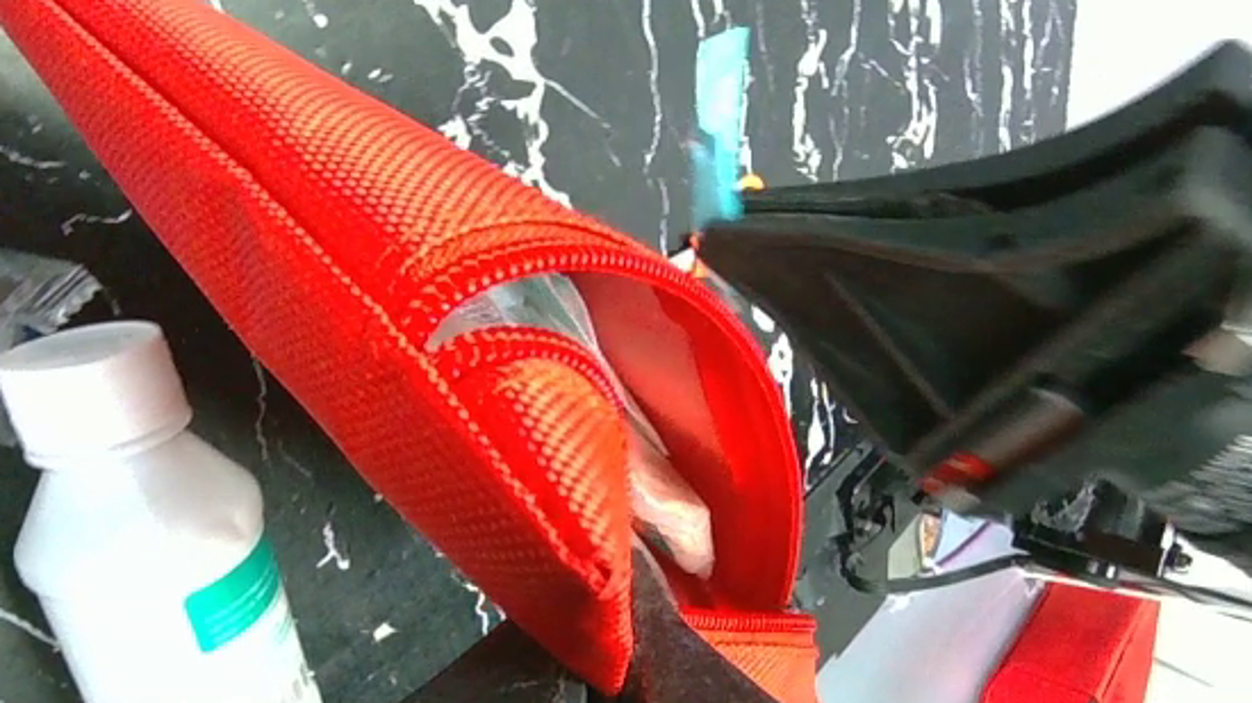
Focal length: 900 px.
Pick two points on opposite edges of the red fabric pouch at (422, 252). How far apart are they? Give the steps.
Actual size ≈ 3.6 cm
Edges: (292, 389), (499, 172)
Size in pixels = √((499 − 292)² + (389 − 172)²) = 300 px
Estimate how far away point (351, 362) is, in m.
0.095
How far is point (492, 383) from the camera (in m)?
0.091
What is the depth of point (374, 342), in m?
0.090
